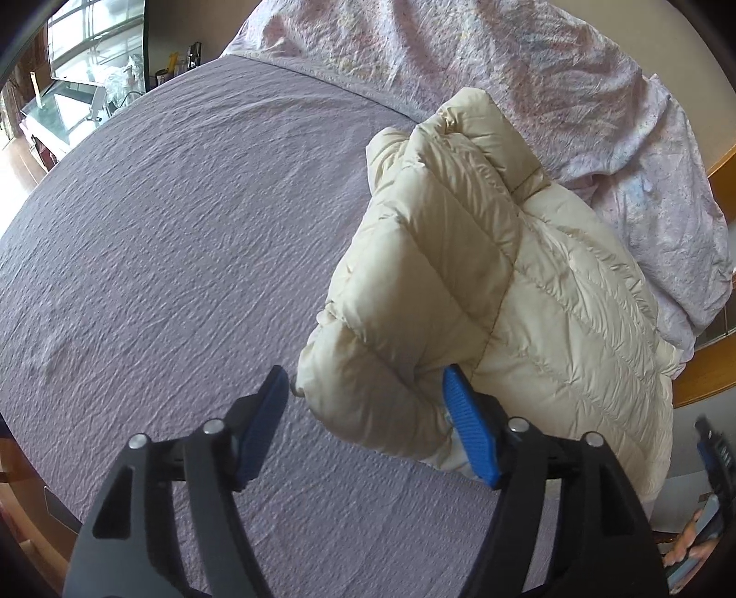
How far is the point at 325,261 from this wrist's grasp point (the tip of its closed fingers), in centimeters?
6.7

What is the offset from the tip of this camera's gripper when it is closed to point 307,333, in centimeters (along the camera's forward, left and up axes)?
(0.6, 2.9, 1.9)

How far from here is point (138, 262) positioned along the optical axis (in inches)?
4.45

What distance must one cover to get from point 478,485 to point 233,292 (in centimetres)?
17.7

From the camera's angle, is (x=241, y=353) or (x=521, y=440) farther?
(x=241, y=353)

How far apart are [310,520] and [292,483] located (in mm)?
21

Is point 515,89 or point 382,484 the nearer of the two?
point 382,484

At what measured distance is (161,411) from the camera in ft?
0.31

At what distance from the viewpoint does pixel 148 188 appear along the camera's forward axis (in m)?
0.13

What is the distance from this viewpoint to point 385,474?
0.12 m

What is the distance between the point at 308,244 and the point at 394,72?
29.3cm

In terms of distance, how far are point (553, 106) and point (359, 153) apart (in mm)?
282

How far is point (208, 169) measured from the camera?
0.15 metres

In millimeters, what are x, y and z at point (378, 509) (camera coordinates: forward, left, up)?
(112, -5, -103)

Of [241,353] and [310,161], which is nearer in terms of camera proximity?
[241,353]

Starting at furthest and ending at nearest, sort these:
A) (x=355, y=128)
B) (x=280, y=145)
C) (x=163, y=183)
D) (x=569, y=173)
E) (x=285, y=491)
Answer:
(x=569, y=173) > (x=355, y=128) > (x=280, y=145) > (x=163, y=183) > (x=285, y=491)

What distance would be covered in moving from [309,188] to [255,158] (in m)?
0.05

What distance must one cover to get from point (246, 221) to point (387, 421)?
0.13m

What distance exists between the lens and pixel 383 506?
0.11 m

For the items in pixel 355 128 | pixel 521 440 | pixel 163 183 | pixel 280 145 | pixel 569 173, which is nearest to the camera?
pixel 521 440

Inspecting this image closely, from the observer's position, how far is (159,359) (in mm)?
103

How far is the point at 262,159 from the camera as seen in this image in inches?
6.69

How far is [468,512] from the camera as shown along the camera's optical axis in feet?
0.41

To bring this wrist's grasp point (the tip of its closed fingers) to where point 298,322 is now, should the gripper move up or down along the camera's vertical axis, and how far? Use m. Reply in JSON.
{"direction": "up", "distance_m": 0.024}

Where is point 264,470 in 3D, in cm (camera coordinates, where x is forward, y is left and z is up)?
(10.5, 4.7, -7.7)

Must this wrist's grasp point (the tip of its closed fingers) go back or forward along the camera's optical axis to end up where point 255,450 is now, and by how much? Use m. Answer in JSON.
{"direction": "back", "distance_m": 0.059}

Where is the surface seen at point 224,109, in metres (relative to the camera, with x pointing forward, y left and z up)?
(0.178, 0.123, 0.165)
